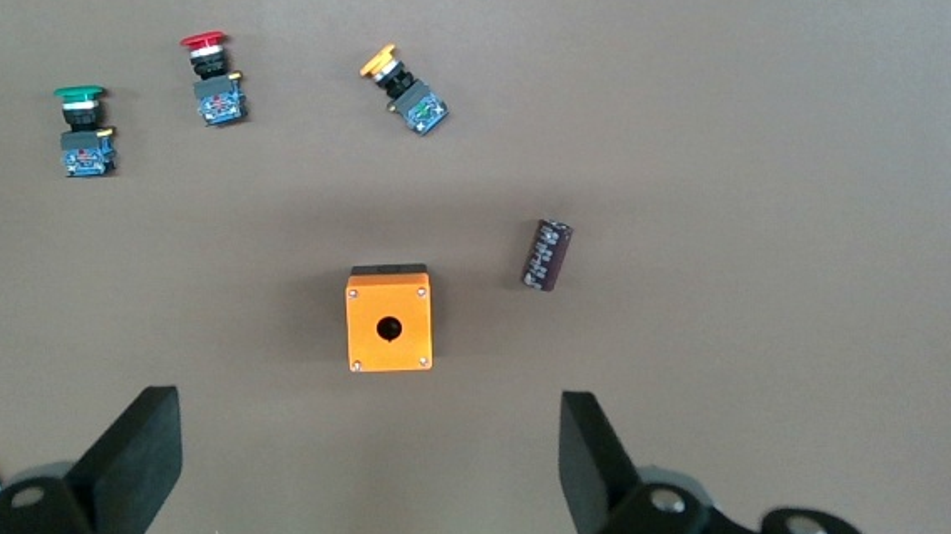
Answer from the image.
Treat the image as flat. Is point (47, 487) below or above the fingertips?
Below.

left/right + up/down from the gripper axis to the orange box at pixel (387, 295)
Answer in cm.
1.3 cm left / 9.2 cm down.

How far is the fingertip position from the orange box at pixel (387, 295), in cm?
39.7 cm.

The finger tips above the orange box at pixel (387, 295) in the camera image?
No.

